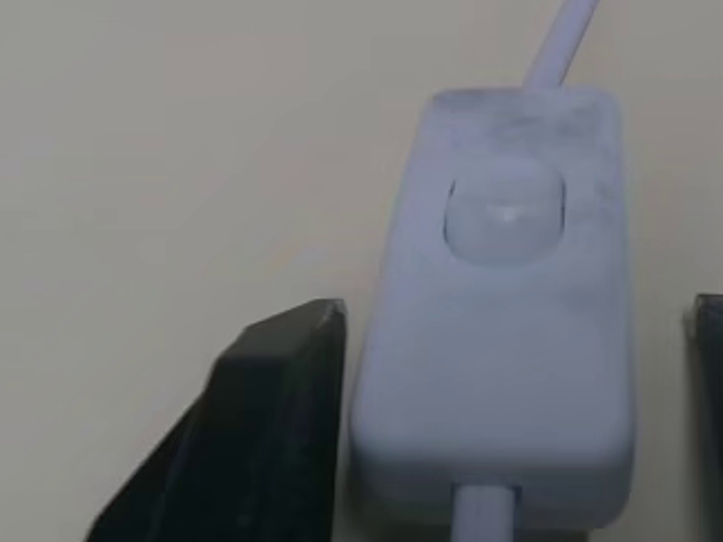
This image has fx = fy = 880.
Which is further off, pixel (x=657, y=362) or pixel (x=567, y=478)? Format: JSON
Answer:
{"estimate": "pixel (x=657, y=362)"}
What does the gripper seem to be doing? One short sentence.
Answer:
It seems to be reaching around an inline cord switch, perhaps to grasp it.
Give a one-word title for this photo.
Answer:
Switch
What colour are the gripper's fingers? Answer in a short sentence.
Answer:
The gripper's fingers are black.
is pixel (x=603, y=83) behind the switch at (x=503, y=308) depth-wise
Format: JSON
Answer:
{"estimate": true}
